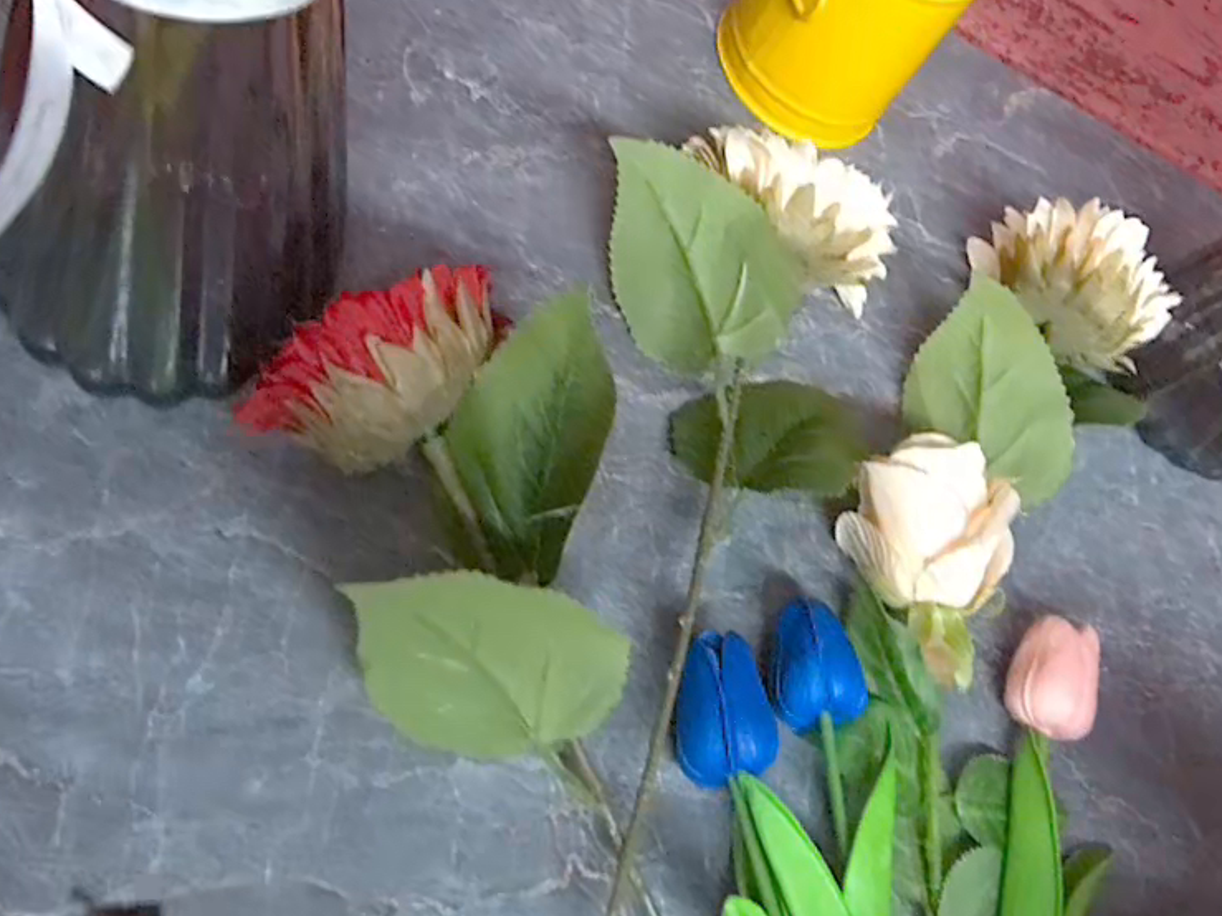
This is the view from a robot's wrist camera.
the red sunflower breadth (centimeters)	5
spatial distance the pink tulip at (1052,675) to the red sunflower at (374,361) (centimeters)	27
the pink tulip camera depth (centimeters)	42
